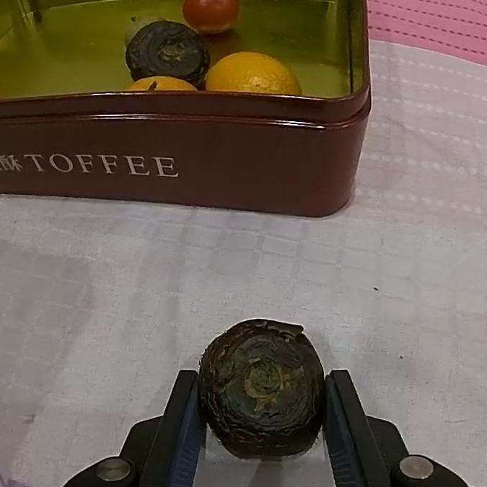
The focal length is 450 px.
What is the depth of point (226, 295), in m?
0.144
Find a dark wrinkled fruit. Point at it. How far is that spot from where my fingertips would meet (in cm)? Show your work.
Where the fingertips would meet: pixel (265, 395), depth ≈ 12.9 cm
Dark wrinkled fruit: pixel (262, 376), depth ≈ 10.9 cm
Ahead = object depth - fingertip depth = 10.9 - 12.9 = -2.0 cm
Right of the fingertips ≈ -0.1 cm
Down from the fingertips ≈ -1.1 cm
Total distance = sqrt(ahead^2 + right^2 + down^2) = sqrt((-2.0)^2 + (-0.1)^2 + (-1.1)^2) = 2.3 cm
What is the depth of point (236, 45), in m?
0.218
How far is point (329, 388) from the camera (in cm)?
11.0
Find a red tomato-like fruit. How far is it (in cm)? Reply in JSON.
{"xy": [211, 8], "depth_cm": 20.3}
